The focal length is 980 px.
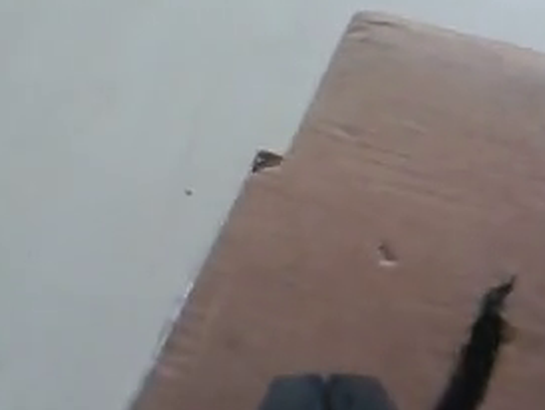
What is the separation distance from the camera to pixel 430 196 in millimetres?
249

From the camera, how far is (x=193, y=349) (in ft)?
0.80

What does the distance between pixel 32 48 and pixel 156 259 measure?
0.402ft

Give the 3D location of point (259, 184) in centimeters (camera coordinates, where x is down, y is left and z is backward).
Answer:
(-0.6, 0.3, -26.2)

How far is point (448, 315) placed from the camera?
0.769 ft

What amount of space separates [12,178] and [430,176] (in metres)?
0.21

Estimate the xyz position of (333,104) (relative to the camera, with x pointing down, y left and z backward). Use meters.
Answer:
(-0.028, -0.017, -0.267)

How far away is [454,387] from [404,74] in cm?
8.8

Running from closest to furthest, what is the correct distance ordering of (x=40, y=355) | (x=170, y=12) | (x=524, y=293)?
(x=524, y=293), (x=40, y=355), (x=170, y=12)

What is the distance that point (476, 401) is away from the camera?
0.22 metres

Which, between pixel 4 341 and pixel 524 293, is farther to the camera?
pixel 4 341

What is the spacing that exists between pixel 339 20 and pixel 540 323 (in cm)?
21.2

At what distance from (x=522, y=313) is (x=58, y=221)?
0.22 m

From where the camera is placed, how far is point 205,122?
0.40 metres

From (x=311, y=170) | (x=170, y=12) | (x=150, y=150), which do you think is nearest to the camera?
(x=311, y=170)

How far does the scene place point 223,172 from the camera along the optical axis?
1.270 ft

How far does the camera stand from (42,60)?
43.0cm

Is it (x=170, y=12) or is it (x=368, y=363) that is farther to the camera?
(x=170, y=12)

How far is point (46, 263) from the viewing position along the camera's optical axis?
0.39m

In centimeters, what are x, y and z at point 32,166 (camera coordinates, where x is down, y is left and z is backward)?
(-1.6, 9.8, -40.7)

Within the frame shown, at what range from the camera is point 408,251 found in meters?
0.24

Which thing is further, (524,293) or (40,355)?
(40,355)

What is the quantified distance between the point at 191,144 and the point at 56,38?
88 mm
